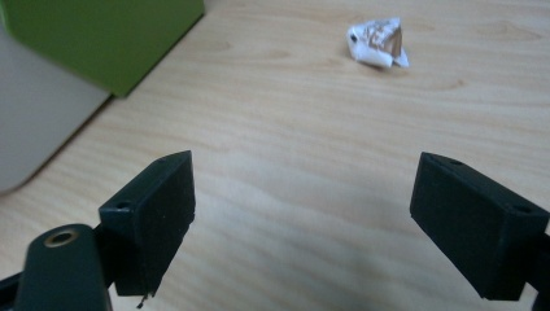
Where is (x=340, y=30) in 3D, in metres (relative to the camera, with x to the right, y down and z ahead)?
(0.052, -0.099, 0.222)

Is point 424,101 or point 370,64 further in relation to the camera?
point 370,64

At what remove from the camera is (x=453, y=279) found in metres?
0.114

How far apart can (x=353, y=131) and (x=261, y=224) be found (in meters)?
0.075

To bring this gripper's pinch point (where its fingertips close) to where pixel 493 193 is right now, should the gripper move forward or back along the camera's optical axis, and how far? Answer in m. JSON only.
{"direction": "back", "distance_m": 0.045}

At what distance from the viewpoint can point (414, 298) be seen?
0.364 ft

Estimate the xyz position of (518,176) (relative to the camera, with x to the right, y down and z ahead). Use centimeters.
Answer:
(11.8, 1.1, 13.6)

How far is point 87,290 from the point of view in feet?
0.151

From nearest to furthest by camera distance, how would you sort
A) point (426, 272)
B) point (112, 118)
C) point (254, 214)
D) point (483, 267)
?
point (483, 267)
point (426, 272)
point (254, 214)
point (112, 118)

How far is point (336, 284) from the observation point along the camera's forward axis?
0.116 metres

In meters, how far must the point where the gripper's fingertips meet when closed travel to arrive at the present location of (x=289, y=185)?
0.034

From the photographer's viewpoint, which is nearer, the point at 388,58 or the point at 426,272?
the point at 426,272

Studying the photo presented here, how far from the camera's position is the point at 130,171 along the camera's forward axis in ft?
0.527

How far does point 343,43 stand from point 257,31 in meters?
0.072

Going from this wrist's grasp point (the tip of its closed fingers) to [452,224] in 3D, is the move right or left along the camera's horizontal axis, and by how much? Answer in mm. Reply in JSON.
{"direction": "right", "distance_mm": 40}

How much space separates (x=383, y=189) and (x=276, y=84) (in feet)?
0.324

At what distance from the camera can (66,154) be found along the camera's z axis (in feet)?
0.568

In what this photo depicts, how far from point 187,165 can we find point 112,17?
14.4 centimetres

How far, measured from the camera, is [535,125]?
152 millimetres

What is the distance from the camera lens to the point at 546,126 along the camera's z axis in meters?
0.151

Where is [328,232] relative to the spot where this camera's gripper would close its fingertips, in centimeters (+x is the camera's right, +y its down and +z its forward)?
(1.6, 2.9, 1.7)

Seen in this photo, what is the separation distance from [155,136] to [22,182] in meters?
0.076

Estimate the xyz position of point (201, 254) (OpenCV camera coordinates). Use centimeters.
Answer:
(-3.3, 4.6, 12.9)

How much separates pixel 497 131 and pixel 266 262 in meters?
0.141

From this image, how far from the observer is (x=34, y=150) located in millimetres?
160

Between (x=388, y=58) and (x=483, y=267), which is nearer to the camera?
(x=483, y=267)

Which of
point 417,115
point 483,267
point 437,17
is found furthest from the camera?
point 437,17
